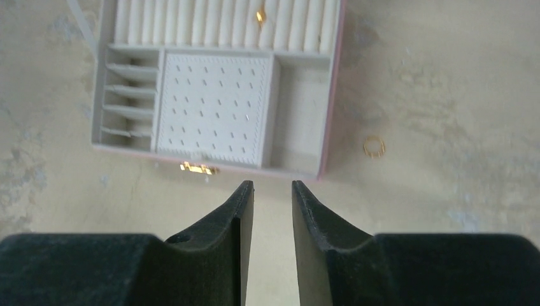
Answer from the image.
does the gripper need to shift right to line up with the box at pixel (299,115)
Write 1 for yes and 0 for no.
1

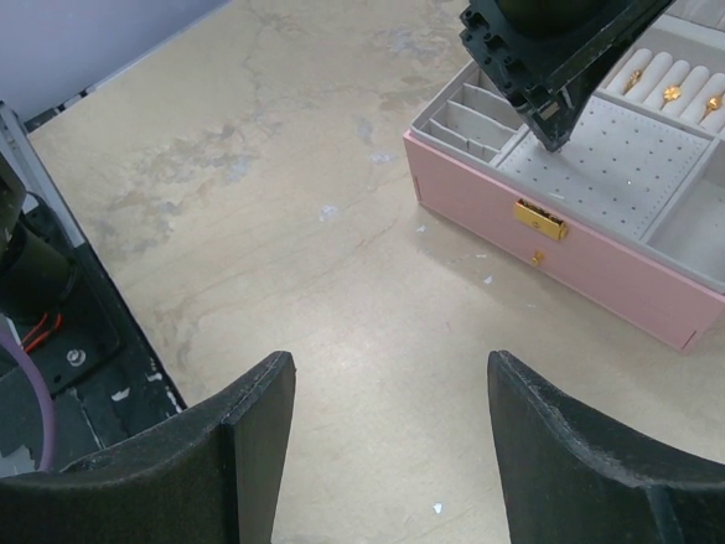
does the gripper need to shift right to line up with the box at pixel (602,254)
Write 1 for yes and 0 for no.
1

